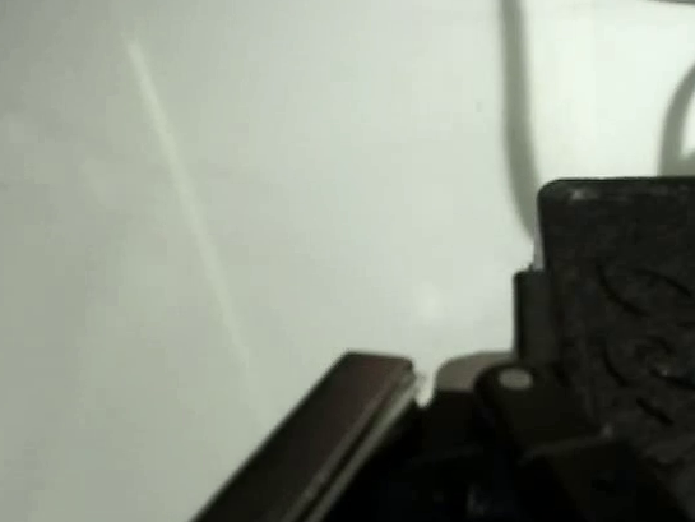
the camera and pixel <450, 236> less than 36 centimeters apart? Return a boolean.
true
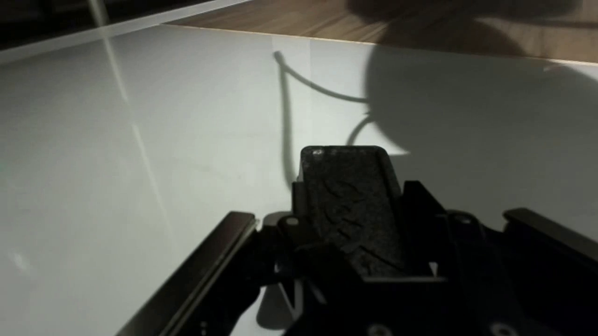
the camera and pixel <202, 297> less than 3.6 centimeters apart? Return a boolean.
false
